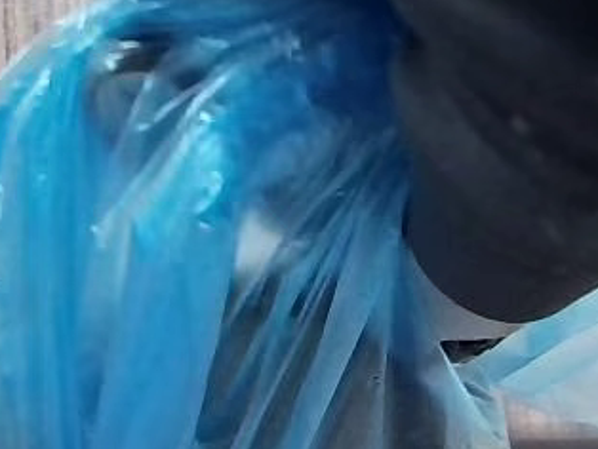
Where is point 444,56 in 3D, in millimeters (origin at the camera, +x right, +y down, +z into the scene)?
(15, -18, 60)

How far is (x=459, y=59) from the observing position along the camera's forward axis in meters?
0.059

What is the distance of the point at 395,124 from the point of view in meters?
0.080

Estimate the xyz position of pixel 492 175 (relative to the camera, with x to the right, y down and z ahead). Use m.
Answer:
(0.022, -0.006, 0.065)

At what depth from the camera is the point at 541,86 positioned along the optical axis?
0.054 m

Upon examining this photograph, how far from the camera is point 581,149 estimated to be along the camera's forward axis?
0.178 ft

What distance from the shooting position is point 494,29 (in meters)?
0.054

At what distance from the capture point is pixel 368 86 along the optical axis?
0.265 feet

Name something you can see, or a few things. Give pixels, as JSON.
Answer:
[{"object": "creased blue film", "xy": [185, 347]}]

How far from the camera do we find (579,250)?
2.58 inches

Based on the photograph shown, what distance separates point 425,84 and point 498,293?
0.032 m

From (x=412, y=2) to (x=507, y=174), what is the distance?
2.1 cm

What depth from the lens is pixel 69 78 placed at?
86mm
